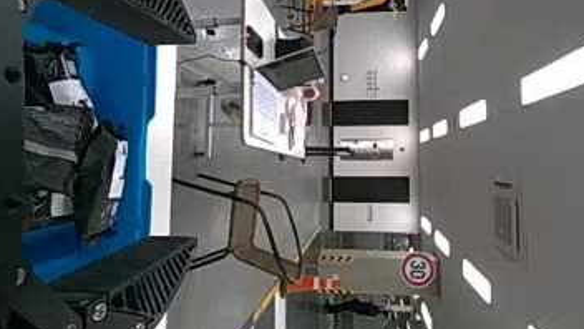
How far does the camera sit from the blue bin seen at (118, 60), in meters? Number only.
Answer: 0.46
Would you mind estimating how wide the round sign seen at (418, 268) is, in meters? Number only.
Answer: 0.43
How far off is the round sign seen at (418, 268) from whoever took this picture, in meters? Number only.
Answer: 4.69
